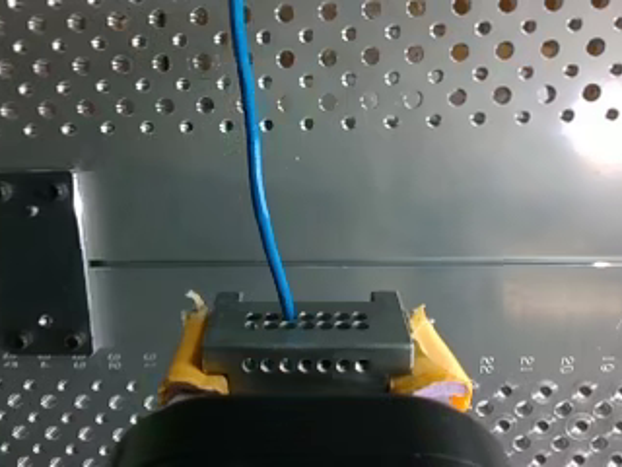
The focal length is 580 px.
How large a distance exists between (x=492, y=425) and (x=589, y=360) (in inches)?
2.34

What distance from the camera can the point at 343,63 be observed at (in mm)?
278

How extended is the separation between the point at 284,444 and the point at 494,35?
0.245 m

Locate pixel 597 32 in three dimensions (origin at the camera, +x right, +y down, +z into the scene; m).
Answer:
(0.128, -0.090, 0.268)

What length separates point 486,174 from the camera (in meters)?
0.285

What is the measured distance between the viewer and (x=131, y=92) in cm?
28.7

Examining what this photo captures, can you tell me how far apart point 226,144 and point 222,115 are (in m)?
0.014

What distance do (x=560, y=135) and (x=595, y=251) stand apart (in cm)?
6.0

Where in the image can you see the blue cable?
[257,166]

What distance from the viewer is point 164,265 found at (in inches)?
12.05

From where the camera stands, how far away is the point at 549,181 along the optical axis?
0.931 feet

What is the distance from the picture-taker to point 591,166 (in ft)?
0.922

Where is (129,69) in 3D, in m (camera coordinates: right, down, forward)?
(-0.088, -0.080, 0.286)

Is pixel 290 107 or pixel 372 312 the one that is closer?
pixel 372 312

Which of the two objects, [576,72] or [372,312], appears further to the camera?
[576,72]

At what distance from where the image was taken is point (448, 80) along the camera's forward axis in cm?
27.7

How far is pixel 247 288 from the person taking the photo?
12.03 inches

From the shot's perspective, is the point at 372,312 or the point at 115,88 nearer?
the point at 372,312
